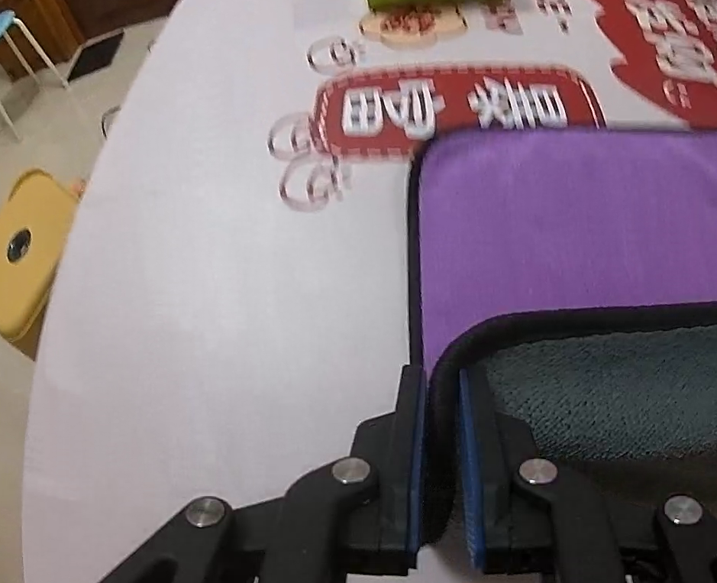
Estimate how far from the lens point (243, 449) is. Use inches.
around 9.3 inches
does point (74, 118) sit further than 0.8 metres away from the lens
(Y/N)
Y
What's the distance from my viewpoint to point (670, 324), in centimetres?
around 12.3 centimetres
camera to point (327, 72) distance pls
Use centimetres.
around 34.8 centimetres
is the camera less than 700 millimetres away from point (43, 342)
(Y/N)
Y
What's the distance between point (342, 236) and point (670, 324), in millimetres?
around 196 millimetres
